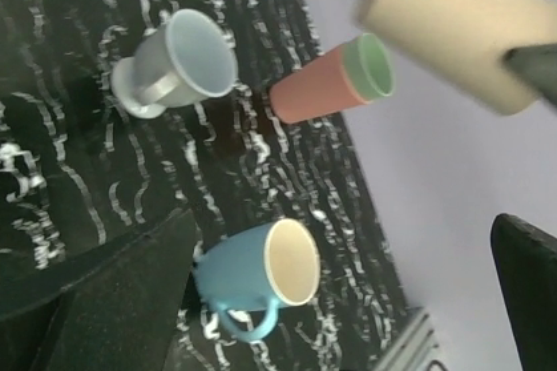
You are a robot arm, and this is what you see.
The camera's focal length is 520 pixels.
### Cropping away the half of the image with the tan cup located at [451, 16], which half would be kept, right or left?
left

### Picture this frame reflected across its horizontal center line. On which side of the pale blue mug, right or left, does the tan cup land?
right

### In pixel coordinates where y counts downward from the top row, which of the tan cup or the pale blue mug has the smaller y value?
the tan cup

